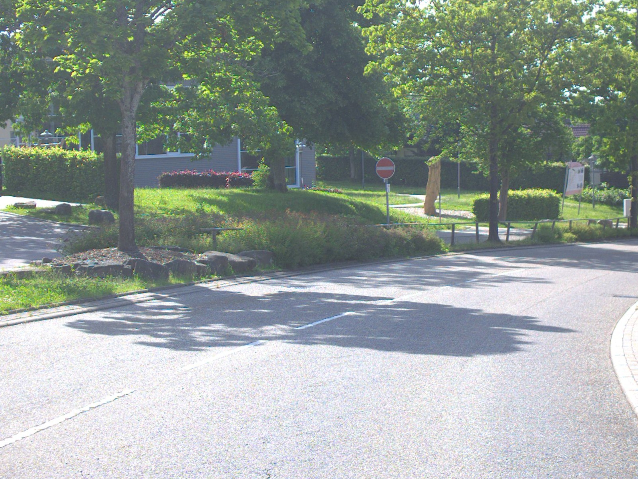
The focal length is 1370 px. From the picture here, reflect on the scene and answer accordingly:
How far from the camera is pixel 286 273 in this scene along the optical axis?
28989 millimetres

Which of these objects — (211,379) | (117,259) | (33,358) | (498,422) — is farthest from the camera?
(117,259)

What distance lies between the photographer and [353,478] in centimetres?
806

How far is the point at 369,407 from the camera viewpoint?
36.3 feet

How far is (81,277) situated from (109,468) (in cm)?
1648

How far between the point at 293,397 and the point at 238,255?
53.4ft

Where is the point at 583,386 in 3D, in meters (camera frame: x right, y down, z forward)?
(2.41, 1.32, 12.51)

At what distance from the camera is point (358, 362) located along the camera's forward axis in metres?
14.1

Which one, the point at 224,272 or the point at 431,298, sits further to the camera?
the point at 224,272

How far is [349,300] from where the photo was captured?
2278 centimetres

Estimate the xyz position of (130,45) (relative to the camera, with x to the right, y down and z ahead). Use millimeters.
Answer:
(-3561, -3647, 25866)

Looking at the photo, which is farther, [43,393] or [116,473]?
[43,393]

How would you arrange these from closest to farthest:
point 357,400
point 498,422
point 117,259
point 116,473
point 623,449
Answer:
point 116,473 → point 623,449 → point 498,422 → point 357,400 → point 117,259

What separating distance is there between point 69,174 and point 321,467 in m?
46.8

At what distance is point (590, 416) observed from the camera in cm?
1078

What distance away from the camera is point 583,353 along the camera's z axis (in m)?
15.5

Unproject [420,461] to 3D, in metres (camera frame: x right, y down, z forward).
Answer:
(0.63, 1.38, 8.62)

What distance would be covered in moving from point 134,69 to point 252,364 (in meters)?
11.5

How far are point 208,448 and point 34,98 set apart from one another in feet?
118

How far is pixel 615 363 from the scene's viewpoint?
14452 mm

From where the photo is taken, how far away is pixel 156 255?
85.8 ft

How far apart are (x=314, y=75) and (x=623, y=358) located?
42325 millimetres

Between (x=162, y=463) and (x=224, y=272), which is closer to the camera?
(x=162, y=463)
